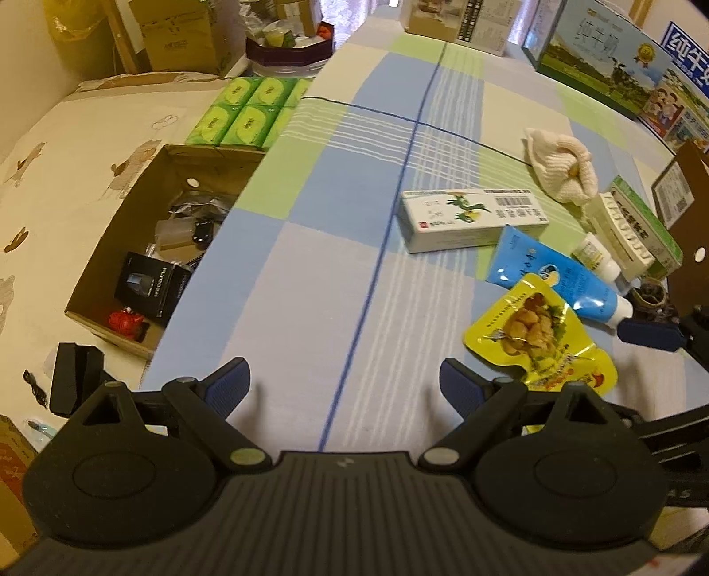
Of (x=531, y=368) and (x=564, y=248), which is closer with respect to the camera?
(x=531, y=368)

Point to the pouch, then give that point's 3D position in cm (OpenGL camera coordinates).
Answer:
(539, 341), at (13.2, -4.0, -19.6)

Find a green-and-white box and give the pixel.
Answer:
[643,226]

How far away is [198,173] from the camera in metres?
0.543

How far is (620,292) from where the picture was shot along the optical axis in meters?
0.240

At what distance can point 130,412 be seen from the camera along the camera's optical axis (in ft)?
0.222

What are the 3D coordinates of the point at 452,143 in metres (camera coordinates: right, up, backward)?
(0.108, 0.142, -0.305)

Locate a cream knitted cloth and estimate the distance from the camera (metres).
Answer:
[561,166], 0.256 metres

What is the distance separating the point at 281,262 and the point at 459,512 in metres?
0.200

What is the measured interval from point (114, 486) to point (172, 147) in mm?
581

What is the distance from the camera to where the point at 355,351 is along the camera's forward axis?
0.201 meters

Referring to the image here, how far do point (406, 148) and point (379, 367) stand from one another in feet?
0.678

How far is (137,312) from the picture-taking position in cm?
43.3

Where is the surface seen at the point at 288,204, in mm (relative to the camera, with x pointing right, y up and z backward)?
(-45, 61, -250)

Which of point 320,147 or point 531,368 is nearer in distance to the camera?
point 531,368

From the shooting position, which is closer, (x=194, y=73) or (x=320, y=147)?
(x=320, y=147)

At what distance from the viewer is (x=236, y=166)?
20.30 inches

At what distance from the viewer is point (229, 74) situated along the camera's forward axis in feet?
2.935

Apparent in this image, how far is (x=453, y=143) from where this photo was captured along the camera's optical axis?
30.5 cm

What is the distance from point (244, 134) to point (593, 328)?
0.594m

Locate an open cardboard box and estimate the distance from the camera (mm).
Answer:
(111,270), 421 mm
